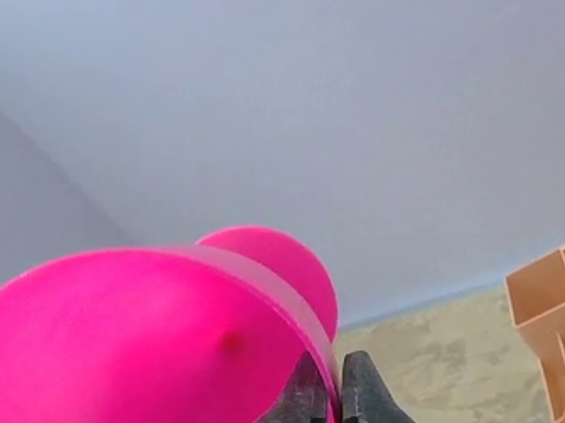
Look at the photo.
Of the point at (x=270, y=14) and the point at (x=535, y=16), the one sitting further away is the point at (x=270, y=14).
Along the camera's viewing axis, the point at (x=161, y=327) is 0.156 m out.
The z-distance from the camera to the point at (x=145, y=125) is 0.907 m.
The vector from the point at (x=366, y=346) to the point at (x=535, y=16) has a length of 0.472 m.
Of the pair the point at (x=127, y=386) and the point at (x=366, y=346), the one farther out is the point at (x=366, y=346).
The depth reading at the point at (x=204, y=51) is 0.794 m.
